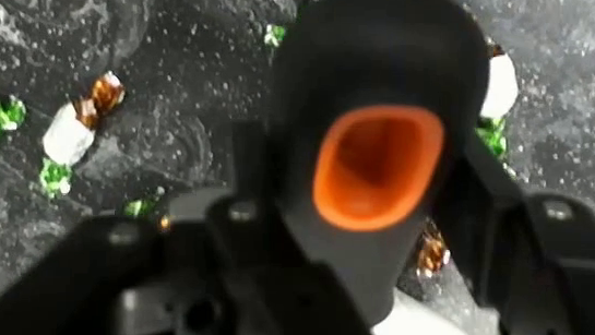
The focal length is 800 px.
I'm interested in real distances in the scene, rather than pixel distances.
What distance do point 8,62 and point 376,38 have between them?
23.8cm

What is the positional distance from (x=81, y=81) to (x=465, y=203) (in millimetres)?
226

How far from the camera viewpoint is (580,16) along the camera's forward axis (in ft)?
1.057

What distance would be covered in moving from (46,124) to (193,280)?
24.5cm

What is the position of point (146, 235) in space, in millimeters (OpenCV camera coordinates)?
(-22, 10, 118)

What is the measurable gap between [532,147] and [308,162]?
20.7 cm

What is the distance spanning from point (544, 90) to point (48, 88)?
0.673 ft

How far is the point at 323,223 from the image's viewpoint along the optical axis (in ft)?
0.535

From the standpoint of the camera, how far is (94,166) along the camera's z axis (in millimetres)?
347

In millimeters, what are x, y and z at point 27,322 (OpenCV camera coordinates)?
(-33, 19, 98)

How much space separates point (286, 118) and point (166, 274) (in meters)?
0.046

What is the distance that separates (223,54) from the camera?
0.330 meters

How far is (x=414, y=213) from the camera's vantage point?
165 mm

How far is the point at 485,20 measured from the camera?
0.323 meters

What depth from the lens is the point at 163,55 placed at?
33.1 cm

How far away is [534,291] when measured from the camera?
0.382 ft

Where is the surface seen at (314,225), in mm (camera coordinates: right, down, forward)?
(3, 11, 164)

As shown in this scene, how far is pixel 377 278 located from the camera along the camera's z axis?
0.598 ft
